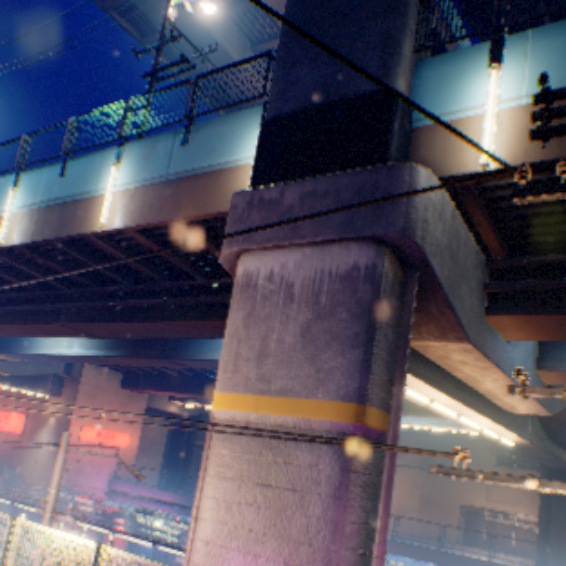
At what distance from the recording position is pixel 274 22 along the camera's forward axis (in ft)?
98.1

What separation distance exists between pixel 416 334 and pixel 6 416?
1619 inches

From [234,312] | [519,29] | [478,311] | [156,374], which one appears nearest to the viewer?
[234,312]

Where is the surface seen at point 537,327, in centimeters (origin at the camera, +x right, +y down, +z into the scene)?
(572, 106, 1295)

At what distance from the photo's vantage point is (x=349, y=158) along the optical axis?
10928mm

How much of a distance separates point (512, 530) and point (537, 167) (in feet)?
142

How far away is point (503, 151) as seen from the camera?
10.1 m

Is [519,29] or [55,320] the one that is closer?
[55,320]

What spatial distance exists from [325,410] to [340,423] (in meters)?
0.34

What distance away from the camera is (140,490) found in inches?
1567

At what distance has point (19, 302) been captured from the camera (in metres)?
23.7

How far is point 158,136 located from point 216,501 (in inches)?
386

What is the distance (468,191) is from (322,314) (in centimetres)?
357

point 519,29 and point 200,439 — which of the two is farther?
point 200,439

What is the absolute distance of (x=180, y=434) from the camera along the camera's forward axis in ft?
169

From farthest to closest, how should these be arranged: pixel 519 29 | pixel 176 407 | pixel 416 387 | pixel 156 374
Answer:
pixel 176 407
pixel 156 374
pixel 519 29
pixel 416 387

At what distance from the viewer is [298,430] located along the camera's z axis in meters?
9.58

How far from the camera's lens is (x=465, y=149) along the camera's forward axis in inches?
415

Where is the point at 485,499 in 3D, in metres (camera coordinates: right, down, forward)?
(16.88, 18.18, 46.31)

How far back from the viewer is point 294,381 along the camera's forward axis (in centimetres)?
989

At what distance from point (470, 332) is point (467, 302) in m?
0.67

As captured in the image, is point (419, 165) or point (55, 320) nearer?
point (419, 165)

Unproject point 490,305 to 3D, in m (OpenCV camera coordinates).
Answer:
(4.58, 0.57, 12.79)
